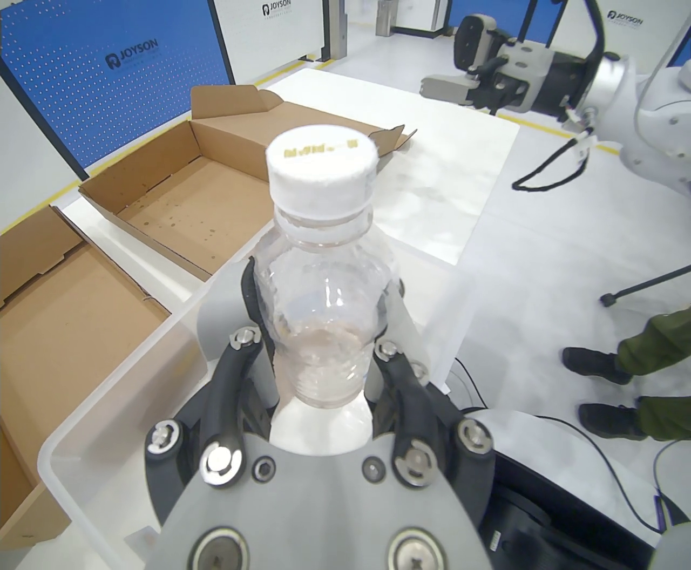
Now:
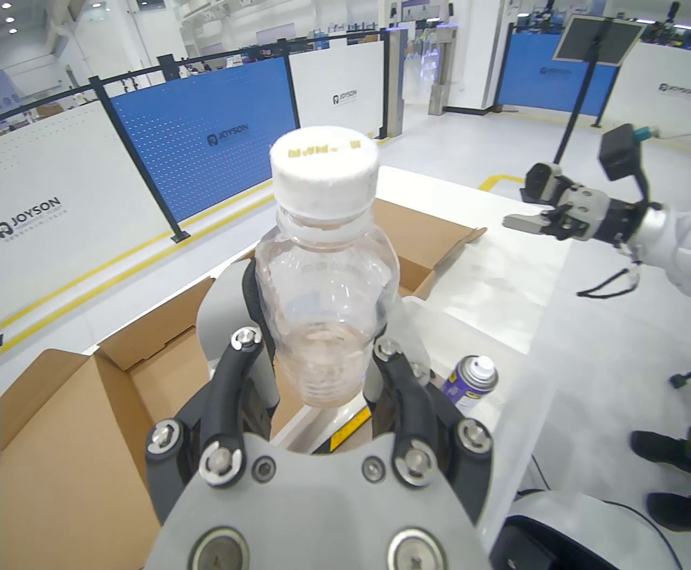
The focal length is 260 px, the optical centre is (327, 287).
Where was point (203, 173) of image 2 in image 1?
[106, 104]
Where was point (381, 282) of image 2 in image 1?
moved
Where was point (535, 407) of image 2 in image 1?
[451, 325]
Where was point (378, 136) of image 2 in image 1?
[320, 58]
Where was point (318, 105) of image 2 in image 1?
[244, 16]
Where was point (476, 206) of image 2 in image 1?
[410, 111]
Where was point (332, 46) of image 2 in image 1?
out of view
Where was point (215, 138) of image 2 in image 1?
[116, 58]
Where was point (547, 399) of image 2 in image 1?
[466, 313]
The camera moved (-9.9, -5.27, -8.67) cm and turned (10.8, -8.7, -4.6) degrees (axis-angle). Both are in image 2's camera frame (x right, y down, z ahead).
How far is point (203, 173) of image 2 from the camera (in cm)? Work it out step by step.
Match in image 1: (106, 104)
Lens distortion: too large to triangulate
Estimated depth ≈ 212.0 cm
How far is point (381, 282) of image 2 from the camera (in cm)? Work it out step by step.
Match in image 1: it moved, so can't triangulate
Estimated depth ≈ 9.5 cm
